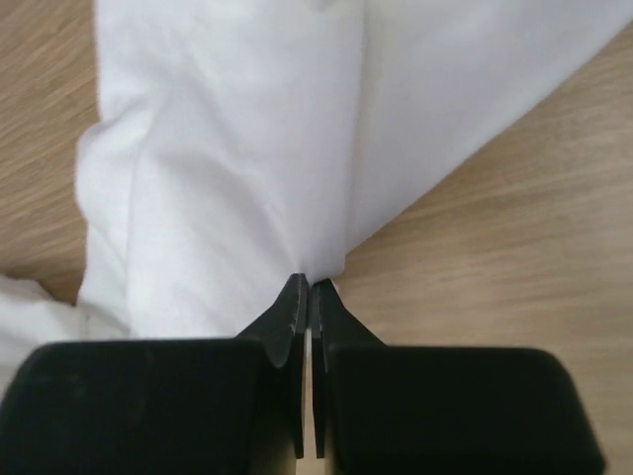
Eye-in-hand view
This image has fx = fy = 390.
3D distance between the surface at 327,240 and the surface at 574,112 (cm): 11.1
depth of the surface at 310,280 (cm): 13.4
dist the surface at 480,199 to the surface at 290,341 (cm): 11.8
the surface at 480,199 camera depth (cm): 16.4
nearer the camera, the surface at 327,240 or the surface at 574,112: surface at 574,112
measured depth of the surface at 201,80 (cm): 18.0
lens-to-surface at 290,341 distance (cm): 8.1
